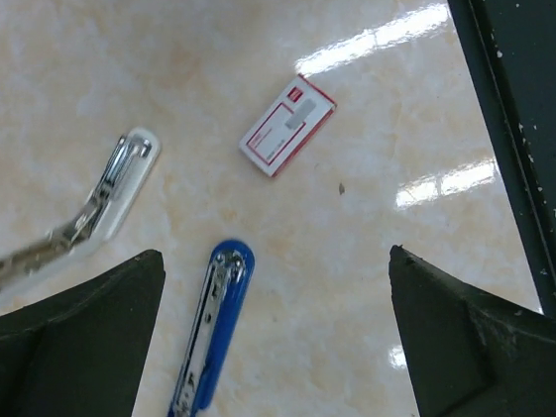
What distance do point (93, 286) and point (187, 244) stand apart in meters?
0.231

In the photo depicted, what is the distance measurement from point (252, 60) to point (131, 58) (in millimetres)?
108

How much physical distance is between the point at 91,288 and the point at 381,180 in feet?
0.782

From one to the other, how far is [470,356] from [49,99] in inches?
15.24

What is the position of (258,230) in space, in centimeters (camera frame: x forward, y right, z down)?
(32.0, -1.6, 1.8)

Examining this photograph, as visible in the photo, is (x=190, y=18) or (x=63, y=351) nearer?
(x=63, y=351)

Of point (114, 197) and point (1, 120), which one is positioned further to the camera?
point (1, 120)

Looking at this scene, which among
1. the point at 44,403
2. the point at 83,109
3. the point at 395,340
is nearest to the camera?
the point at 44,403

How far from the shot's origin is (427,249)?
0.296 m

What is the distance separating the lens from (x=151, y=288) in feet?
0.443

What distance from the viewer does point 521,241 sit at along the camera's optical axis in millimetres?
284

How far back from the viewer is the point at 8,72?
35.4 cm

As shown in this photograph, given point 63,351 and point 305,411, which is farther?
point 305,411

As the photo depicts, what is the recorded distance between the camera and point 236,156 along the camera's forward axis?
0.318m

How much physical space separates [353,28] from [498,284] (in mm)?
221

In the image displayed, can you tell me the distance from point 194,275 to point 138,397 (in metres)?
0.133

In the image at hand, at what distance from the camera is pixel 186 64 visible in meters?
0.320

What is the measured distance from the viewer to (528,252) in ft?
0.931

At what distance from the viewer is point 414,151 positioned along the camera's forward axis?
29.2 centimetres

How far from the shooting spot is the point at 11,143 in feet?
1.178

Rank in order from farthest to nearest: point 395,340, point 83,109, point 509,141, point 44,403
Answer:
1. point 83,109
2. point 395,340
3. point 509,141
4. point 44,403

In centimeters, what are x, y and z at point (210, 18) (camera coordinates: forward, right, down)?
(31.3, -5.5, -15.5)

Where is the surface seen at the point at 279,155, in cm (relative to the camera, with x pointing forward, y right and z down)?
(29.5, 0.1, -4.1)
